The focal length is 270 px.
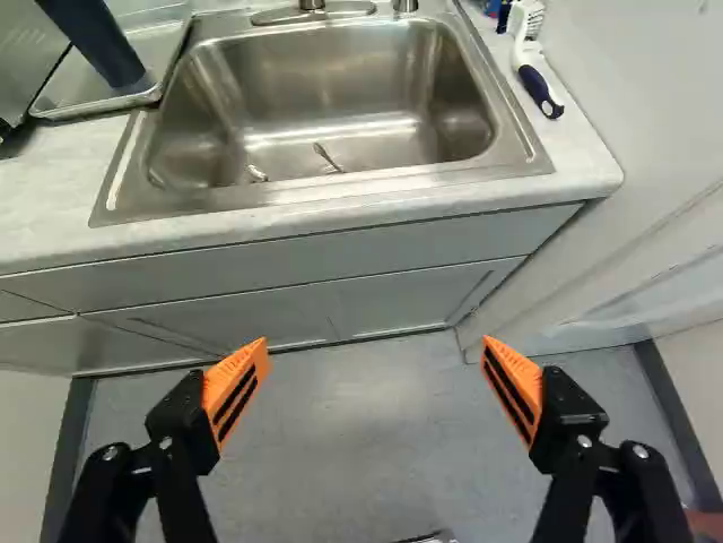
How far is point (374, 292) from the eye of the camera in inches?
24.37

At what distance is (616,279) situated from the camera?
0.40 metres

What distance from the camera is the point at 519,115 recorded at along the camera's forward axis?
1.330 feet

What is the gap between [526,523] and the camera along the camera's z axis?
0.90 m

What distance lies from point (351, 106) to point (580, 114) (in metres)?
0.48

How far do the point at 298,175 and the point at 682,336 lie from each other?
4.615 ft

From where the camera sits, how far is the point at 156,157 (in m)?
0.41

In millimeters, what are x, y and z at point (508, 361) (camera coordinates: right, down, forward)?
(74, 43, 145)

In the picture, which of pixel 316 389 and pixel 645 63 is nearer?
pixel 645 63

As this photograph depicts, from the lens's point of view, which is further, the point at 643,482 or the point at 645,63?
the point at 645,63

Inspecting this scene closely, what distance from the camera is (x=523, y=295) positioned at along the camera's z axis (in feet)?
2.06

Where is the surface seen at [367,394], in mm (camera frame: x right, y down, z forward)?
(-17, 436, 1054)

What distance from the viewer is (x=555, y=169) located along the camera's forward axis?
36.4 cm

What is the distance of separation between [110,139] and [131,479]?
1.752 feet

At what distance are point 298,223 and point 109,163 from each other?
1.021 feet

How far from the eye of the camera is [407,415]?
1.03 metres

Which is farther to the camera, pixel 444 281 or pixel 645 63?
pixel 444 281
